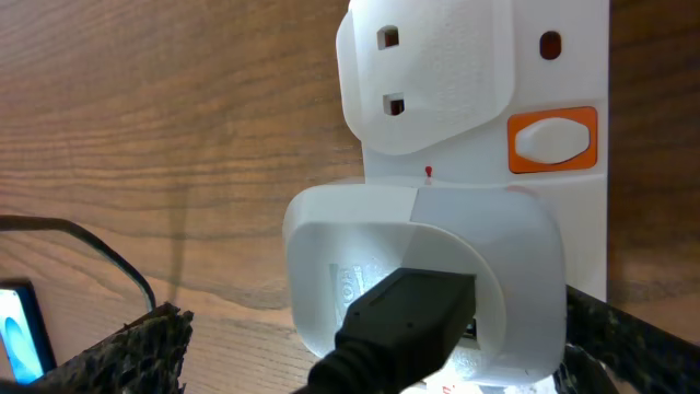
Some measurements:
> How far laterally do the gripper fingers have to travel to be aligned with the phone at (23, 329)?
11.0 inches to the left
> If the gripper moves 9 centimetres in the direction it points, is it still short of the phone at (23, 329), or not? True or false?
true
